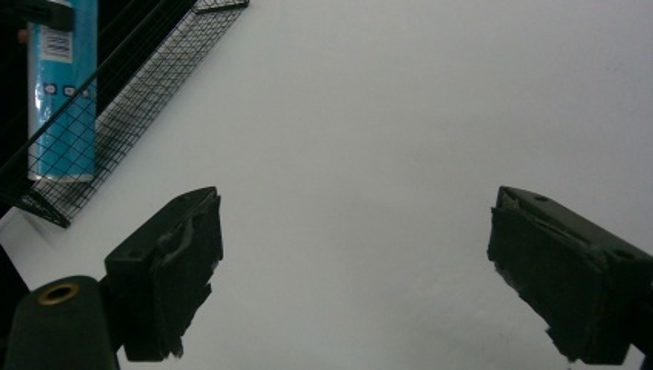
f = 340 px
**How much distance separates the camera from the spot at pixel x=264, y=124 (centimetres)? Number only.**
30.5

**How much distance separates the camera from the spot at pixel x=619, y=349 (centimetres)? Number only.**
6.3

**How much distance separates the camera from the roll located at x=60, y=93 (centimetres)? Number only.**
34.8

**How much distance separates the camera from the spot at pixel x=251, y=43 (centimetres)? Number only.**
39.8

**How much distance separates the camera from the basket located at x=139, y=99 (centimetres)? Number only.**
45.4

